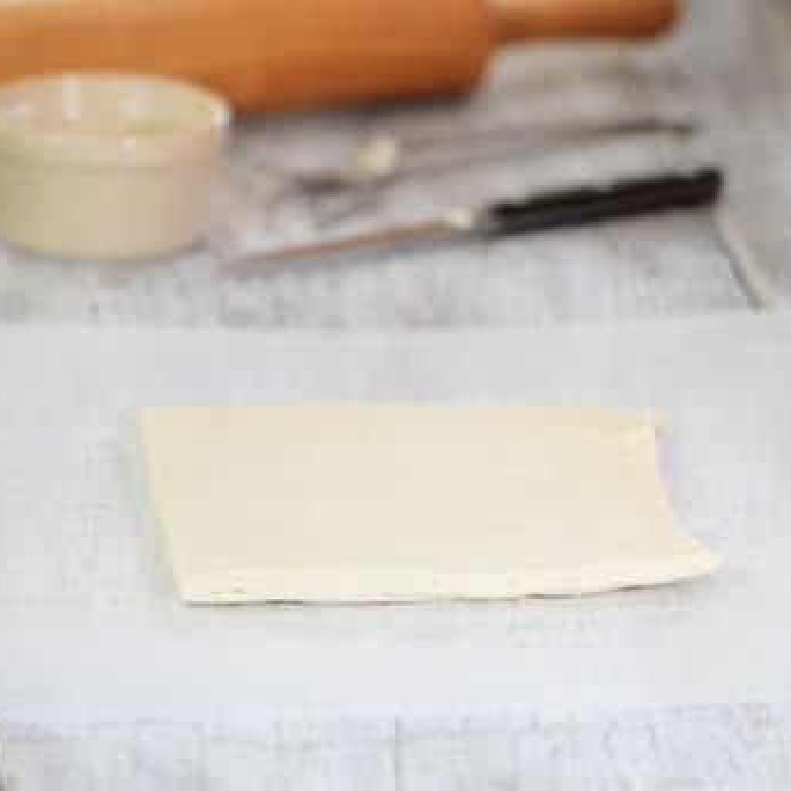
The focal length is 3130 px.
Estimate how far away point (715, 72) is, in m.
1.654
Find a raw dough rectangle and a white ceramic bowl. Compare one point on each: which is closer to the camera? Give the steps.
Raw dough rectangle: at (408, 503), depth ≈ 117.8 cm
White ceramic bowl: at (98, 163), depth ≈ 135.1 cm
Compare the depths: 117.8 < 135.1
Answer: raw dough rectangle
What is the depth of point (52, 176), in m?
1.359
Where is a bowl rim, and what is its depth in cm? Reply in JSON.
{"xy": [98, 142], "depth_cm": 134.6}
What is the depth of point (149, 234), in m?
1.381
